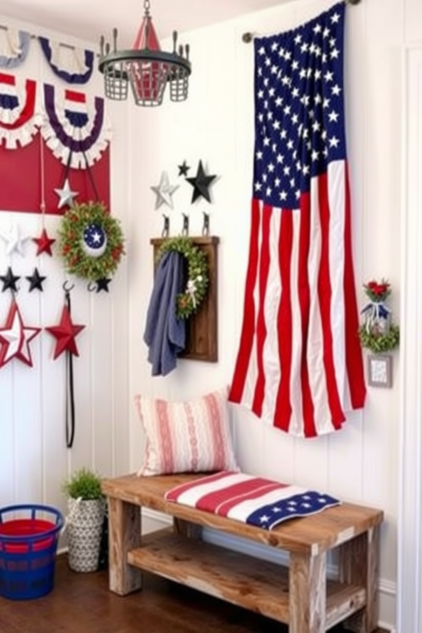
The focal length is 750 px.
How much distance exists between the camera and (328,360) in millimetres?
3268

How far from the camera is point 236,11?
3.61m

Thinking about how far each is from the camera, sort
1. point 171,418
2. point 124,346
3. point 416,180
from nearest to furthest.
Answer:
point 416,180, point 171,418, point 124,346

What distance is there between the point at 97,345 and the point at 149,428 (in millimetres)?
719

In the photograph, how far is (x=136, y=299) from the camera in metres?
4.28

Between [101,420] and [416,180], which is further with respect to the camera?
[101,420]

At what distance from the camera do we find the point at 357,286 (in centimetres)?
326

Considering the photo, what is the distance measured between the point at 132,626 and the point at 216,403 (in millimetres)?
1085

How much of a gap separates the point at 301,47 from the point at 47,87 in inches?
52.6

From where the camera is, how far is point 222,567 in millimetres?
3340

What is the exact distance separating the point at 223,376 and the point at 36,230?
1.22m

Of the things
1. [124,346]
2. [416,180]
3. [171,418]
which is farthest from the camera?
[124,346]

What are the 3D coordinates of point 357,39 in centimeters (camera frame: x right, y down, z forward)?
(63, -119, 322)

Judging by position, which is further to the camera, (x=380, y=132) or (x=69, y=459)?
(x=69, y=459)

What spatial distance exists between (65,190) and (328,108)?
4.83 feet

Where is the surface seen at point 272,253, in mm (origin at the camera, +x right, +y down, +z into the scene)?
(286, -294, 3510)

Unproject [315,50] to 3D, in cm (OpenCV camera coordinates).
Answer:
(46, -117, 329)

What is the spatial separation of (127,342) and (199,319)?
0.62 meters

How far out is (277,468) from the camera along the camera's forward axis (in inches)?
142

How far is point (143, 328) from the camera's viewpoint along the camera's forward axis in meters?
4.25

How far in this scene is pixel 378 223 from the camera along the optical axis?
10.4ft

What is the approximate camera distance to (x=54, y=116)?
3877 millimetres
